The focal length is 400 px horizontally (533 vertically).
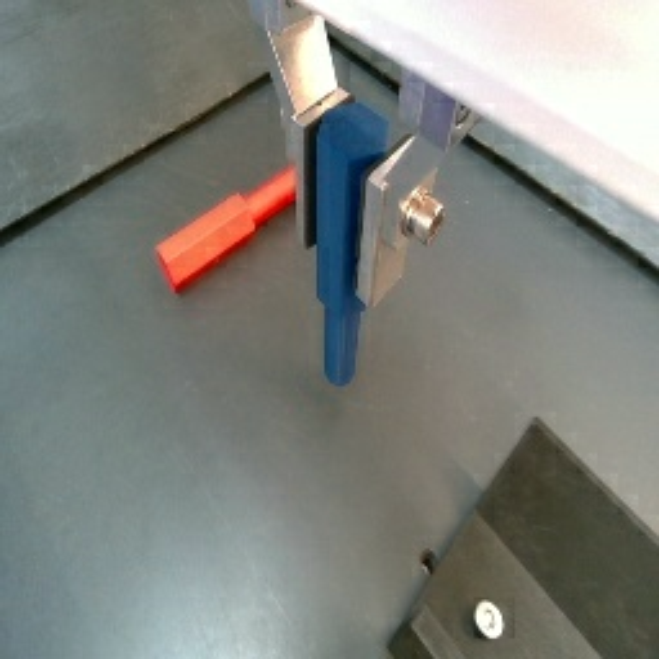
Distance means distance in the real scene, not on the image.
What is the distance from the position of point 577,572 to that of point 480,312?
0.112 metres

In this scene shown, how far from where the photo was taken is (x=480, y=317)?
0.766 ft

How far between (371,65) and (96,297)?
25.8 centimetres

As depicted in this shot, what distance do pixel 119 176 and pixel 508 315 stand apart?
0.872 feet

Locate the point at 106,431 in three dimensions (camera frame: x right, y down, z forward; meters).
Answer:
(-0.106, 0.037, 0.197)

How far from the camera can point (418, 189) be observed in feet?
0.368

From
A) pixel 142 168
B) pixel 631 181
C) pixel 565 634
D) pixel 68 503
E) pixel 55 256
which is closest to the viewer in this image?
pixel 631 181

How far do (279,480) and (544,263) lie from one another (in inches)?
7.58

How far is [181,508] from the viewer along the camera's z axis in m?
0.182

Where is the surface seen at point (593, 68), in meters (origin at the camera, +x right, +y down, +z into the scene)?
(0.041, -0.030, 0.061)

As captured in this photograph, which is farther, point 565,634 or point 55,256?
point 55,256

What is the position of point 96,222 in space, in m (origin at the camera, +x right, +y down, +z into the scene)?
(-0.147, -0.054, 0.260)

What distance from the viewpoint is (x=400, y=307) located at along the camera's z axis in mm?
236

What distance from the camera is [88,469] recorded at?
188 mm

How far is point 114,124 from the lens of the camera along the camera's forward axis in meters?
0.275

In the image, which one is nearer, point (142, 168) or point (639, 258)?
point (639, 258)

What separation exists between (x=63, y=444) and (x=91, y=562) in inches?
1.91

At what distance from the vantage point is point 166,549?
17.4 centimetres

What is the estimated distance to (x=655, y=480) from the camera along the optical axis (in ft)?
0.631

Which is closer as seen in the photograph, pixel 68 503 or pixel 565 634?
pixel 565 634

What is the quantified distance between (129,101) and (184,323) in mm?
140

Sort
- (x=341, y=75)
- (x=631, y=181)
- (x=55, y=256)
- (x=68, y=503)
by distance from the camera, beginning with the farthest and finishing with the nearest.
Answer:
(x=341, y=75), (x=55, y=256), (x=68, y=503), (x=631, y=181)

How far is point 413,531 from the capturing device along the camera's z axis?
180 millimetres
